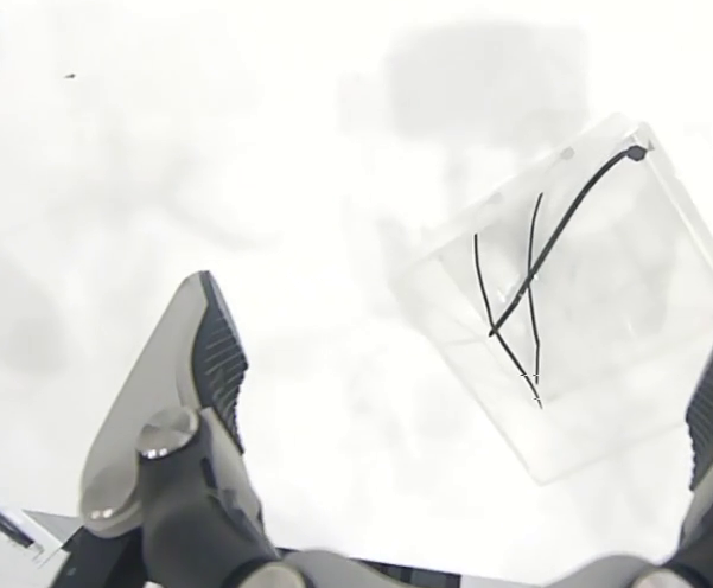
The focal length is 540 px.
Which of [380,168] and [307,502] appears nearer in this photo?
[380,168]

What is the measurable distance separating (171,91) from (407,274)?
116mm

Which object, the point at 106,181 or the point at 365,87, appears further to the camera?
the point at 106,181

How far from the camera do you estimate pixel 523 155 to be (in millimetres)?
182

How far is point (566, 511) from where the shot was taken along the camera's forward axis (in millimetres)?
242

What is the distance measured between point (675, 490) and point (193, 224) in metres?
0.24

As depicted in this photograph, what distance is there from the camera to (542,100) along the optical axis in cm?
17.1

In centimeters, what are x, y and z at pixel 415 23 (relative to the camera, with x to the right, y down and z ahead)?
(2.1, -9.5, 17.6)

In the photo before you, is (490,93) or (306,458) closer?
(490,93)

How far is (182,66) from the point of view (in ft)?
0.70

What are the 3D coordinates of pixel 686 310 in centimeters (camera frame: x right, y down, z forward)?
(12.7, 0.7, 18.3)

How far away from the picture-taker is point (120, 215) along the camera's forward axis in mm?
251

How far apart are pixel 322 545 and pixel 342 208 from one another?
0.612 ft

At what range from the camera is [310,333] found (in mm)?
247

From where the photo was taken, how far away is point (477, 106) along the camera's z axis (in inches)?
7.09

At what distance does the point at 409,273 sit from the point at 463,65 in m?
0.08

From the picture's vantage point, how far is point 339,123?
0.20 m

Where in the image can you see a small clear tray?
(615, 343)
